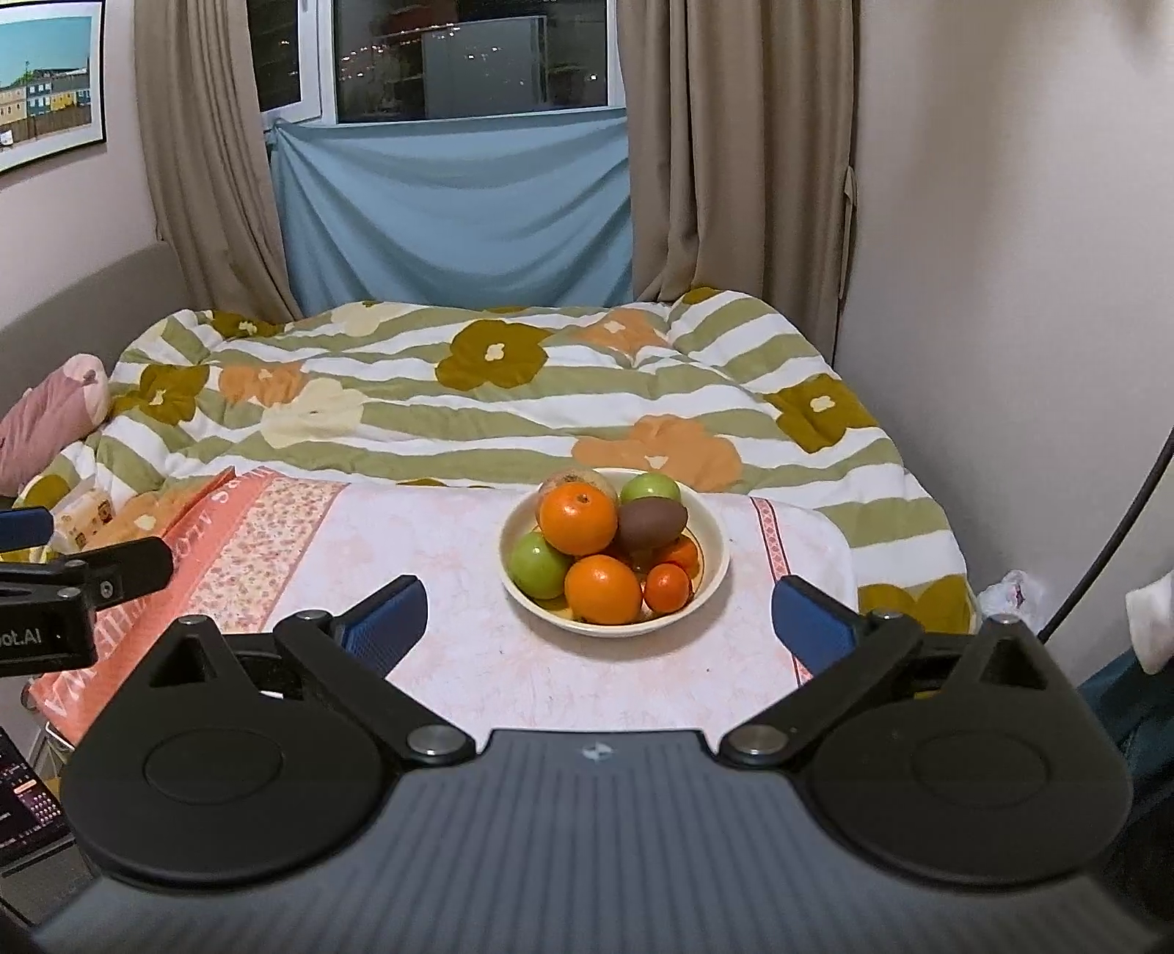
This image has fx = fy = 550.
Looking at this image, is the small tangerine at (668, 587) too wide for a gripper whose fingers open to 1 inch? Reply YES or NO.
YES

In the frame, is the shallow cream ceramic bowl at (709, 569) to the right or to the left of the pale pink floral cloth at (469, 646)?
right

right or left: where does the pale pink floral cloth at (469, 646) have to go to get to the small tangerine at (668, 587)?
right

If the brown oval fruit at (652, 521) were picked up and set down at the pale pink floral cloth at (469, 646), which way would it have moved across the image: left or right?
left

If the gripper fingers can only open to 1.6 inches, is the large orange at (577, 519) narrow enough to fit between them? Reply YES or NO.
NO

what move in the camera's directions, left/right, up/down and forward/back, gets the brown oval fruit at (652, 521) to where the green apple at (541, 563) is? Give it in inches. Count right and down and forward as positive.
[-3.4, 1.2, -0.7]

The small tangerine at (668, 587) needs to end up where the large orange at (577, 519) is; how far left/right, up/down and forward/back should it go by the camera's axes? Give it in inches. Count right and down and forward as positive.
[-2.6, -1.9, 0.4]

